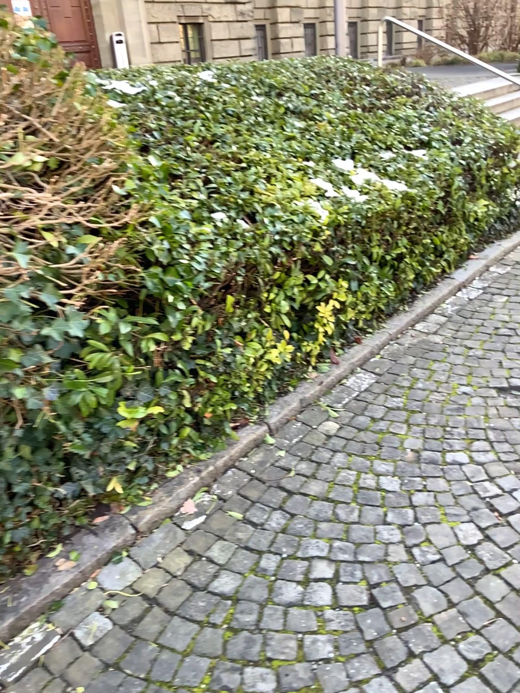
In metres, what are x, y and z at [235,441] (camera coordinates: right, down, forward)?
(-0.10, 0.45, 2.54)

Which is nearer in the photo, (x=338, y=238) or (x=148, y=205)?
(x=148, y=205)

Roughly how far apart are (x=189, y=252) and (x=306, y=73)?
9.18 ft

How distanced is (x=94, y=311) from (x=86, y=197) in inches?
16.6

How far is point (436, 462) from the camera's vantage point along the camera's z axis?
2352 millimetres

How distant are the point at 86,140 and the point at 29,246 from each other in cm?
48

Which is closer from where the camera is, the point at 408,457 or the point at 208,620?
the point at 208,620

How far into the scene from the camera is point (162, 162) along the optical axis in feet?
8.49

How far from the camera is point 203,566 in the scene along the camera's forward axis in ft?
6.46

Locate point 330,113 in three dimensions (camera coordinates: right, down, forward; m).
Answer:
(0.49, -1.53, 3.88)

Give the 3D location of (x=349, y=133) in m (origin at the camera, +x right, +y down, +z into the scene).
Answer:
(0.61, -1.39, 3.85)

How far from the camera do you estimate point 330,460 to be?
2.44m

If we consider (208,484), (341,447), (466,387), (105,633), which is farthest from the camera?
(466,387)

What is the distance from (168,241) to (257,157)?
3.40 feet

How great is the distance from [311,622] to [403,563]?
38cm

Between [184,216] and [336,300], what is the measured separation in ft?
3.66

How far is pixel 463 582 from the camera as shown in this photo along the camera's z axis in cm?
181

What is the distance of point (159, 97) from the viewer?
3152 millimetres

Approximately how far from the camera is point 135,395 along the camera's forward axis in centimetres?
220

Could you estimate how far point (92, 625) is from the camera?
5.88ft

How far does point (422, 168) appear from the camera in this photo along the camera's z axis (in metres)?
3.80

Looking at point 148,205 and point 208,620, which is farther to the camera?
point 148,205

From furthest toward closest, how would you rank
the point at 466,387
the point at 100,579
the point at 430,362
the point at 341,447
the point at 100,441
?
the point at 430,362 → the point at 466,387 → the point at 341,447 → the point at 100,441 → the point at 100,579
